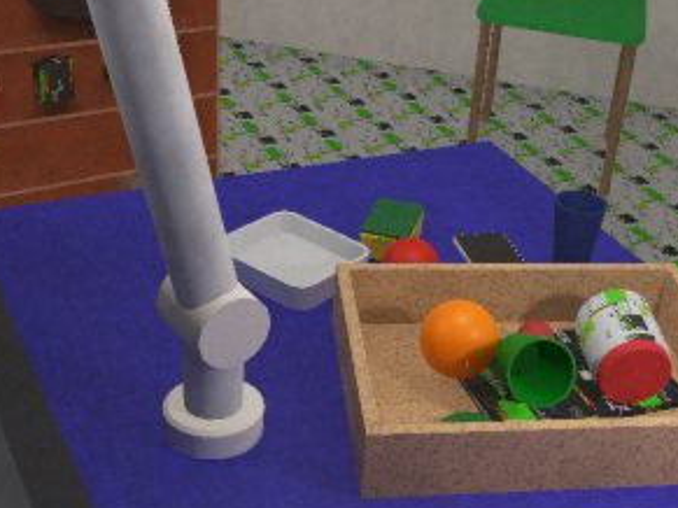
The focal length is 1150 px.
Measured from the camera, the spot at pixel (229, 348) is 1.0 m away.
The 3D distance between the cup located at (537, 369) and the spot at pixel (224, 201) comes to 0.5 m.
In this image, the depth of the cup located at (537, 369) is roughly 1.2 m.
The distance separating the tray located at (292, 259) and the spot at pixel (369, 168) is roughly 0.3 m.
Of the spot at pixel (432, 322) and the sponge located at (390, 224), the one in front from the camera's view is the spot at pixel (432, 322).
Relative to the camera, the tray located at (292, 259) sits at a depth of 1.4 m.
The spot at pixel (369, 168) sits 1.7 m from the camera.
